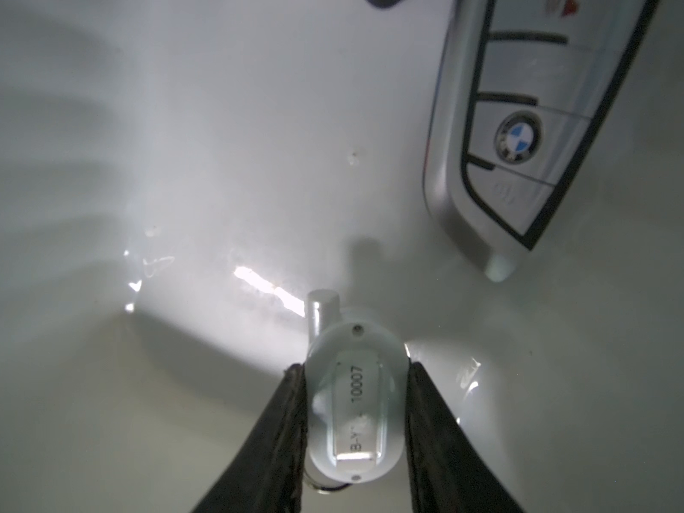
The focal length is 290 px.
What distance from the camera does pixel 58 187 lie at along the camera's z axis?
94mm

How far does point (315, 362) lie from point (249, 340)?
30mm

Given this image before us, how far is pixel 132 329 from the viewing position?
10.9cm

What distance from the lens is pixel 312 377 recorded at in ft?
0.31

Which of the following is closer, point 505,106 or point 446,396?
point 505,106

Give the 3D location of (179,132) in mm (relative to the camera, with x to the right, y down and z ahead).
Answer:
(-49, -35, 89)

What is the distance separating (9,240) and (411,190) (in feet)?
0.44

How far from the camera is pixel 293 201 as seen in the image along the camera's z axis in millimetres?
93

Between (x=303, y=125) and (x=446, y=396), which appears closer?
(x=303, y=125)

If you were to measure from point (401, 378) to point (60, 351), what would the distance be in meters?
0.13

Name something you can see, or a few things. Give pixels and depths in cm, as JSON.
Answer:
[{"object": "silver-white car key", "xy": [510, 135], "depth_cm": 7.7}, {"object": "box floor", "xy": [201, 178], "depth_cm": 9.2}]

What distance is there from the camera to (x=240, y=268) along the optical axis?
0.10 meters

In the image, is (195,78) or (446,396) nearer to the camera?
(195,78)

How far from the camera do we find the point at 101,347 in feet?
0.37

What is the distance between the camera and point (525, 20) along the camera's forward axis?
69mm

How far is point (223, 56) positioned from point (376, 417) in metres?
0.11

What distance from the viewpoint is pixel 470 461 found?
0.06 meters

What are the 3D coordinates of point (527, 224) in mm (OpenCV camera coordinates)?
(56, -9, 85)
